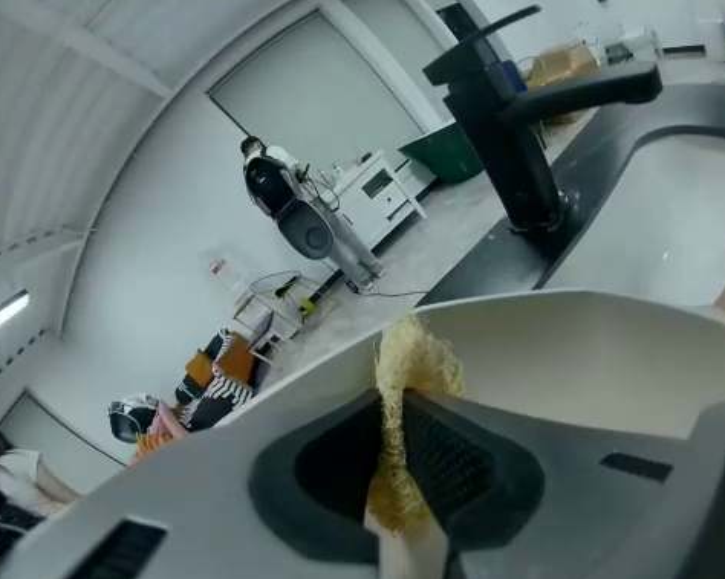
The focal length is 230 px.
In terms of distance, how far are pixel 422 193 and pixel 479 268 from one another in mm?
2636

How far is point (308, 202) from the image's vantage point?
1561 millimetres

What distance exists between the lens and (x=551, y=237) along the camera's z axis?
17.5cm

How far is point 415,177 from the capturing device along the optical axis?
8.055 feet

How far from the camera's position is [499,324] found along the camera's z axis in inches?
5.43

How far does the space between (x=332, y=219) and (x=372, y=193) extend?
57.3cm

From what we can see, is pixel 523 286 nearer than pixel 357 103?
Yes

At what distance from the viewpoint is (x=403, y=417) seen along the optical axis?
0.321 ft

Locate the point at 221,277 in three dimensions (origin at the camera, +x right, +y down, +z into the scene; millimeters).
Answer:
(-1591, -127, 2421)

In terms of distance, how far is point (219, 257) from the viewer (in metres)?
2.419

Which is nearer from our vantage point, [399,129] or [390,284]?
[390,284]

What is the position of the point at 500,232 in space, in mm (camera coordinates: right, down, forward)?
(155, -63, 228)

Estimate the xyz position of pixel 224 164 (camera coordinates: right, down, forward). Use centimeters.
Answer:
(-151.4, -132.4, 213.3)

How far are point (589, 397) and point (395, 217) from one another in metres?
2.261

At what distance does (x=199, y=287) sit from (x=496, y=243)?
3.048m

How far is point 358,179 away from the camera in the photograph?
2015 mm

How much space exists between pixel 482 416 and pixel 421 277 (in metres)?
1.656

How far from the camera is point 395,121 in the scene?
236.6 cm

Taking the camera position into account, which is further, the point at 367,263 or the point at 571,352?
the point at 367,263

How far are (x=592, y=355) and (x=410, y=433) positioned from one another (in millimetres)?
134

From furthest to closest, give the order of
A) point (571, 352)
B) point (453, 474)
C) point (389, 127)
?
point (389, 127) → point (571, 352) → point (453, 474)

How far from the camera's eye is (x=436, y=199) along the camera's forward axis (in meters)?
2.296

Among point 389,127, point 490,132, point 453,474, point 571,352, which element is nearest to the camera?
point 453,474
